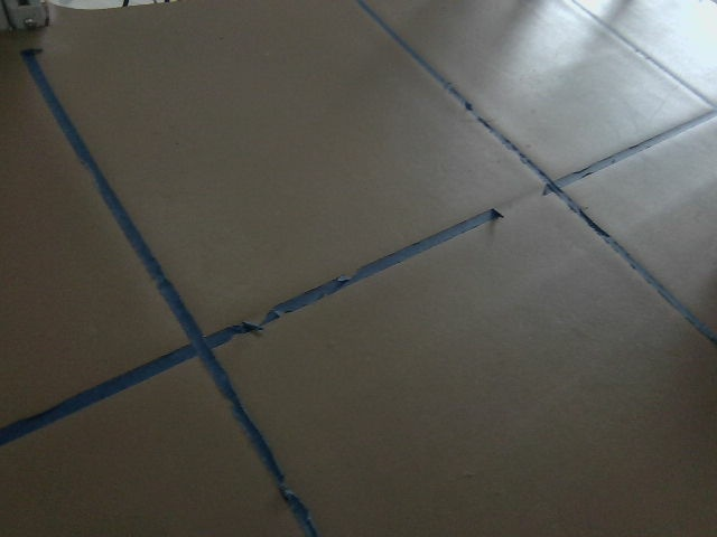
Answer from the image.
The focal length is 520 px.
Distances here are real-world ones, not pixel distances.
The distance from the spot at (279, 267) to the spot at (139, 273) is 101 millimeters.
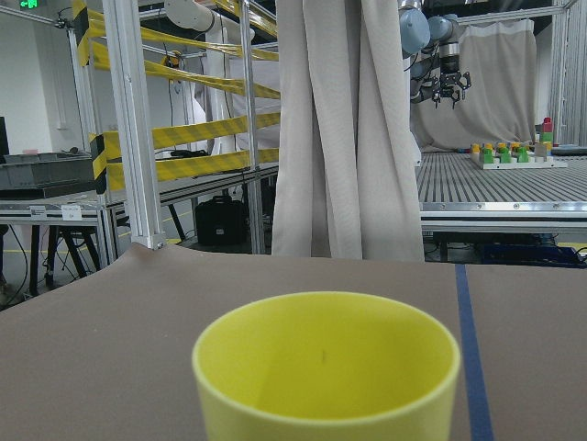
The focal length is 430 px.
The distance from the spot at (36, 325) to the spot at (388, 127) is 785 millimeters.
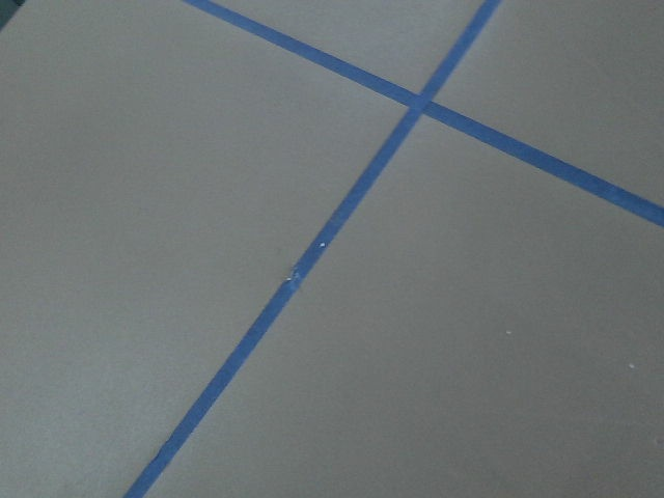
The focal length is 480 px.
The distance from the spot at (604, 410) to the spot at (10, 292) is 409 millimeters.
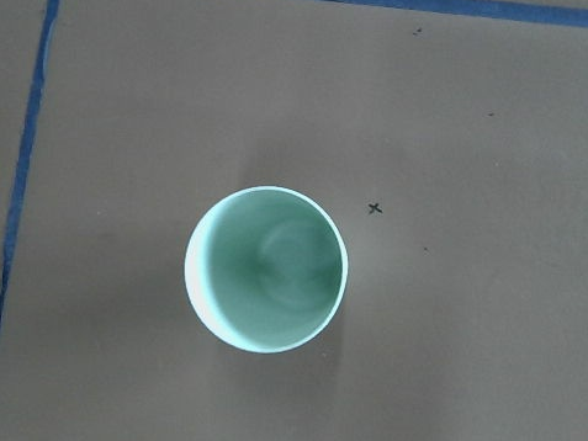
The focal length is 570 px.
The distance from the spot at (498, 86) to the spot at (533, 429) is 193 millimeters.
